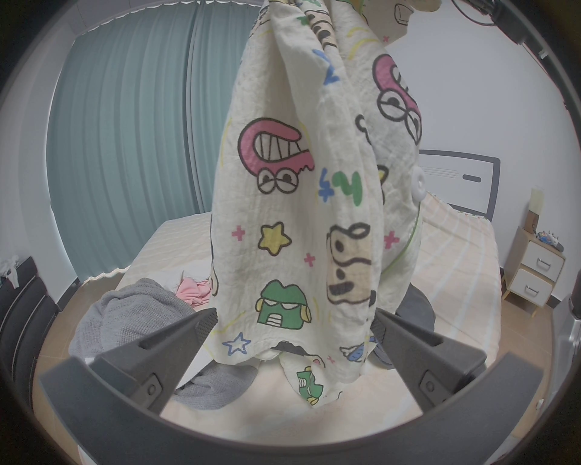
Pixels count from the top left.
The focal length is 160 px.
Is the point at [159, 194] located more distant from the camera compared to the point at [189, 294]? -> Yes
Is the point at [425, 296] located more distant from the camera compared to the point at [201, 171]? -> No
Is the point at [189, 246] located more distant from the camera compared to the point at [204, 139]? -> No
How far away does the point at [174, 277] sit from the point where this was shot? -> It's roughly 0.305 meters from the lens.
